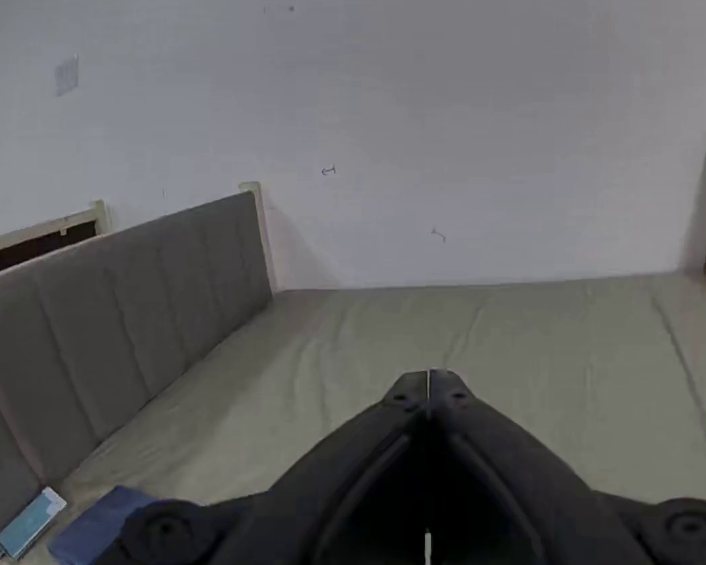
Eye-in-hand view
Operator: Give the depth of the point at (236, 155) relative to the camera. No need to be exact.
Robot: Maybe 49 inches.
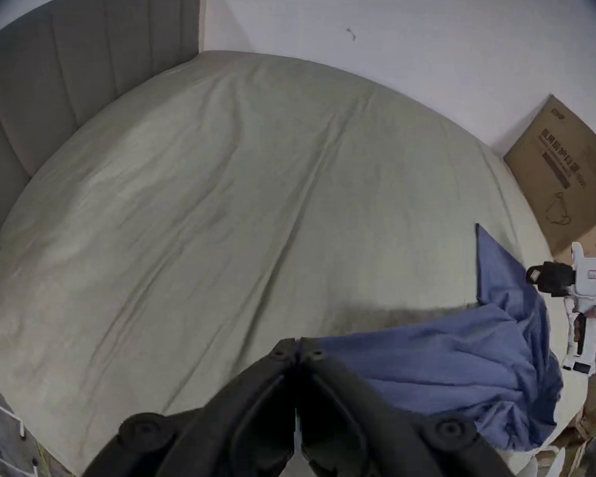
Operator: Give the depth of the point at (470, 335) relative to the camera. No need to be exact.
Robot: Maybe 8 inches.
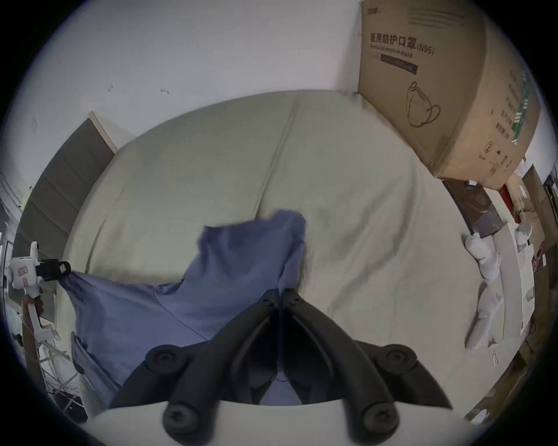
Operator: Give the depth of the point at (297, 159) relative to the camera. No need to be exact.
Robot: Maybe 12 inches.
